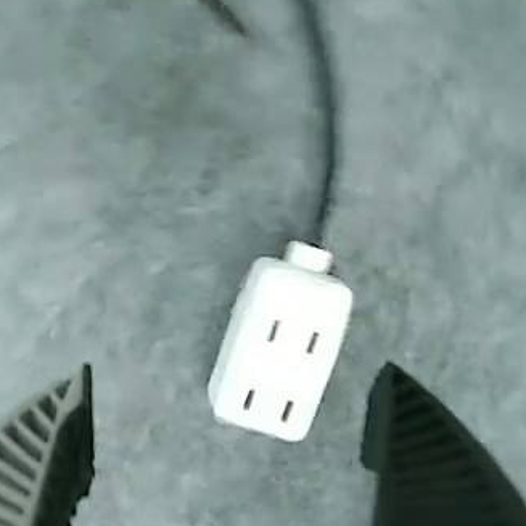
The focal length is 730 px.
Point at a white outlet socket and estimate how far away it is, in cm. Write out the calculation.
Pixel: (282, 348)
Endpoints: (253, 429), (314, 246)
Apparent size = √((314 - 253)² + (429 - 246)²) = 193 px
True size ≈ 5.3 cm
Depth = focal length × true size / apparent size = 730 × 5.3 / 193 = 20.0 cm
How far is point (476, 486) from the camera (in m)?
0.091
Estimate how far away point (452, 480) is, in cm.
9.2
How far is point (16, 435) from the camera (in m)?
0.105
